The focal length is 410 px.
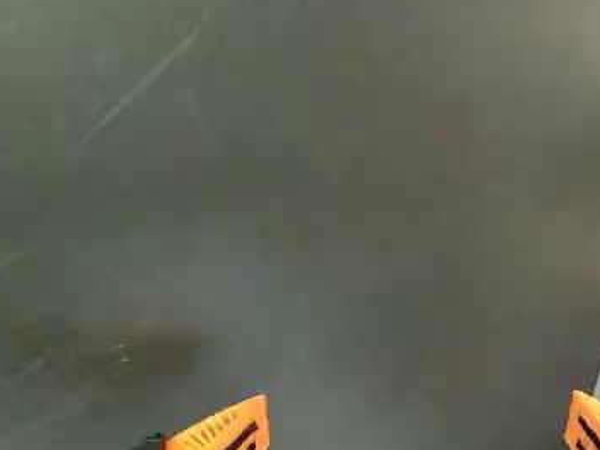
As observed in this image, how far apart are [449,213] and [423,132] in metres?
0.060

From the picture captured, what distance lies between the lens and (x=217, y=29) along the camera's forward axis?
0.529 feet

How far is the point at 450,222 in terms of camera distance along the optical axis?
25.7 cm

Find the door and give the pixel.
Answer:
(273, 191)

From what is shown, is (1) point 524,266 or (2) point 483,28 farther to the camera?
(1) point 524,266

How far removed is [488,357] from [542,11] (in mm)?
282

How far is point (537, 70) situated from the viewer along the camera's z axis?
0.820ft

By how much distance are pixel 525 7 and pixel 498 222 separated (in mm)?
131

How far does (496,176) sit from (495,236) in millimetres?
49

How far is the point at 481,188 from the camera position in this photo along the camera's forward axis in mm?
262

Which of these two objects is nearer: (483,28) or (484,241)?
(483,28)

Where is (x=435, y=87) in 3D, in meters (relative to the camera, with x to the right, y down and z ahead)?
(0.070, -0.070, 0.215)

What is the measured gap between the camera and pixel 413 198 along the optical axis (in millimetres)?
232

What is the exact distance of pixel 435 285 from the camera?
0.895ft

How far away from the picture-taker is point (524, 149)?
0.886 feet

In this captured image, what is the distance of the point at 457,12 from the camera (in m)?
0.207

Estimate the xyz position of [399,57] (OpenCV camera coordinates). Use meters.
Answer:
(0.047, -0.076, 0.199)
